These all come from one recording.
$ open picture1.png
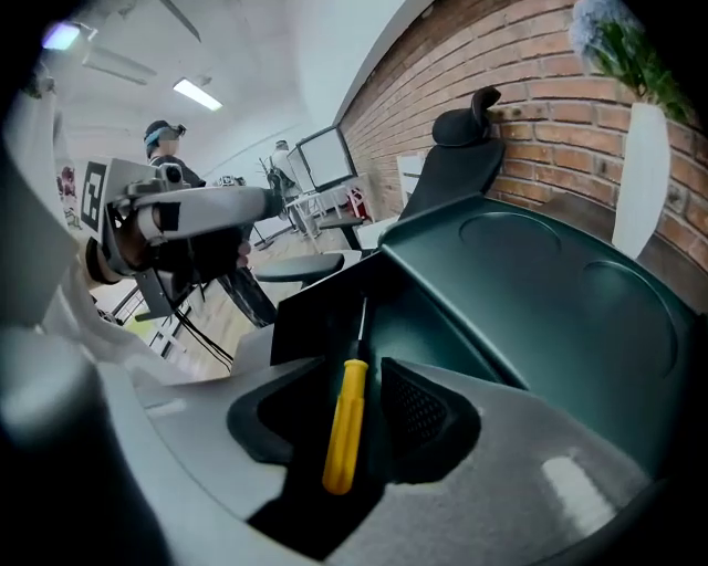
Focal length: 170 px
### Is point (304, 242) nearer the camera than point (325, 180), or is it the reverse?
Point (325, 180).

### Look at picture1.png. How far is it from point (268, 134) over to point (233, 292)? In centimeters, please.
356.6 centimeters.

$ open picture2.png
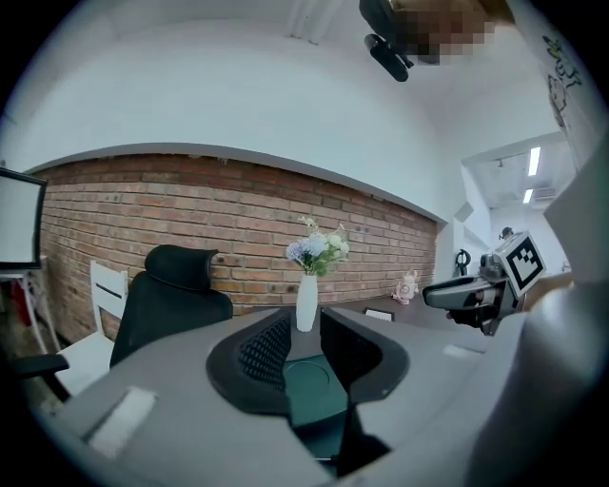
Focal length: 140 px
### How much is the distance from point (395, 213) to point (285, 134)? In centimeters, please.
89.6 centimeters.

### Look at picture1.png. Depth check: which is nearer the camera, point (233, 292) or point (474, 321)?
Point (474, 321).

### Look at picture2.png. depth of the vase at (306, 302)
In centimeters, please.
47.3 centimeters.

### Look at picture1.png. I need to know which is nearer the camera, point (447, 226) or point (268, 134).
Point (447, 226).

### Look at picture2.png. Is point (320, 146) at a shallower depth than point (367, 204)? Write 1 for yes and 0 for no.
1

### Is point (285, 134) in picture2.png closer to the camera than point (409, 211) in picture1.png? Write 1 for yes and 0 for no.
1

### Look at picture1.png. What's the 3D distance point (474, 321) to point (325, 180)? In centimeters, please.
154.5 centimeters.

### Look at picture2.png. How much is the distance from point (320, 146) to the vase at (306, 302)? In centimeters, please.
67.1 centimeters.

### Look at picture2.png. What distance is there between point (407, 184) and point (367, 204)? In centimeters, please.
33.7 centimeters.

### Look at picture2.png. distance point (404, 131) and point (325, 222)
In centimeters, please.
104.9 centimeters.

